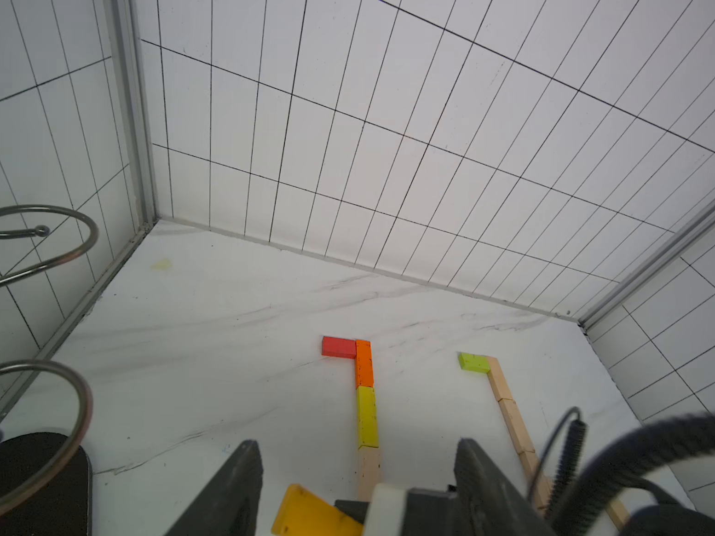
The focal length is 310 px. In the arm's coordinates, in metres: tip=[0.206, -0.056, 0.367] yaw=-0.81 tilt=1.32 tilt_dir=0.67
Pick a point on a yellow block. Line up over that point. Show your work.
Yellow block: pixel (368, 432)
Where the gripper would land: below the picture
Error right in the picture ≈ 0.145 m
Error up in the picture ≈ 0.159 m
Picture right, in the arm's axes = (cos(yaw), sin(yaw)) = (cos(-0.81), sin(-0.81)) = (0.689, -0.724)
Picture up, in the arm's axes = (-sin(yaw), cos(yaw)) = (0.724, 0.689)
Move = error right × picture right + error up × picture up = 0.145 × (0.689, -0.724) + 0.159 × (0.724, 0.689) = (0.215, 0.005) m
Goal = tip + move = (0.206, -0.056) + (0.215, 0.005) = (0.421, -0.051) m
Length of the move = √(0.215² + 0.005²) = 0.215 m
Lined up to begin with (within 0.02 m)? 0.215 ≥ 0.02, so no
